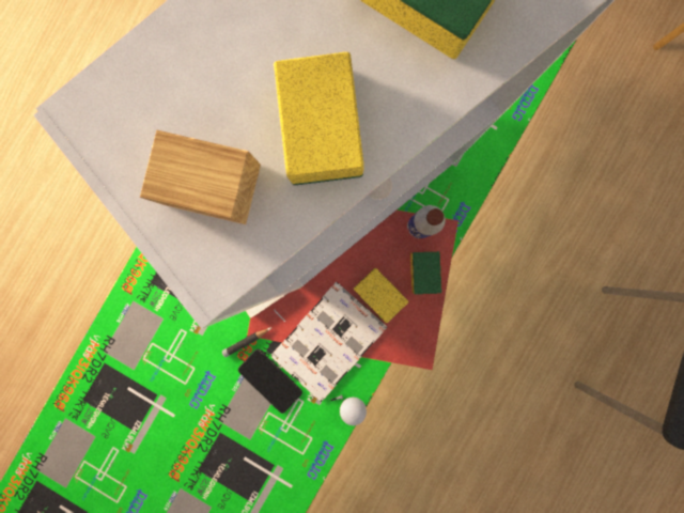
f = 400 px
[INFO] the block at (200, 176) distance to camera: 272 mm
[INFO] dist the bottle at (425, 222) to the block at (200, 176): 530 mm
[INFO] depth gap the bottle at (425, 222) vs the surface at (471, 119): 148 mm
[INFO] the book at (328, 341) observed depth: 870 mm
